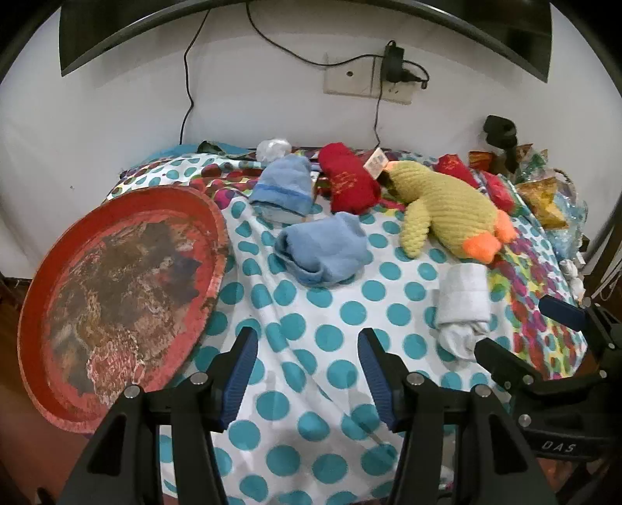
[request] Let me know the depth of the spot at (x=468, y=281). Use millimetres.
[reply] Roughly 162 millimeters.
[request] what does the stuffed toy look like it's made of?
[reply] knitted or crocheted yarn
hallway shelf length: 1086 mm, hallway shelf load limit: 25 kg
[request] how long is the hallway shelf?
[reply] 1086 mm
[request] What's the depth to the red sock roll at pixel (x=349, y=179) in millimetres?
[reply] I'd estimate 266 millimeters.
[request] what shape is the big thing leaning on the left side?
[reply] it's round, like a large disc with a raised rim.
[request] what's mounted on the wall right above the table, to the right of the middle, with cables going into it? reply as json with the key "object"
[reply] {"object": "power outlet"}
